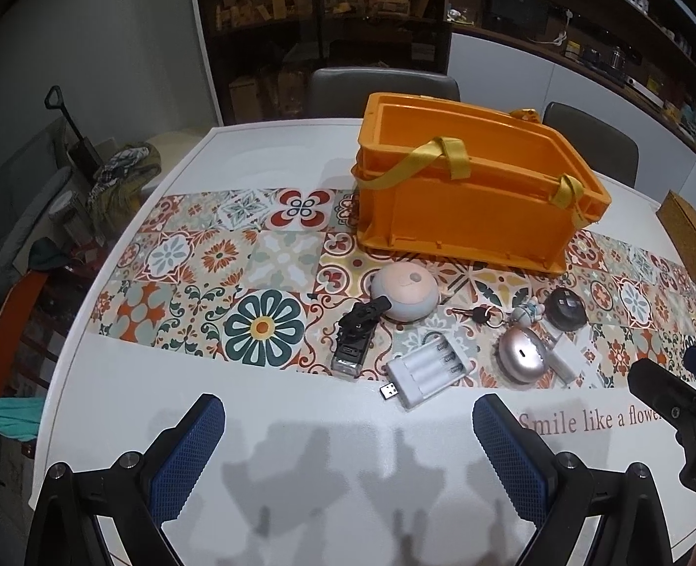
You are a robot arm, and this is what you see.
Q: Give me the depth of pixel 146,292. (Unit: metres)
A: 0.345 metres
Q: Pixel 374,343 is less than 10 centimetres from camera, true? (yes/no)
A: No
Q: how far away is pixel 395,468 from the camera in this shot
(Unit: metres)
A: 0.225 metres
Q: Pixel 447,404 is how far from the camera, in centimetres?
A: 25.8 centimetres
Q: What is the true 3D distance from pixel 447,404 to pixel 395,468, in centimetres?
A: 7.7 centimetres
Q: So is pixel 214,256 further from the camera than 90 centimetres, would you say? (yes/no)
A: No
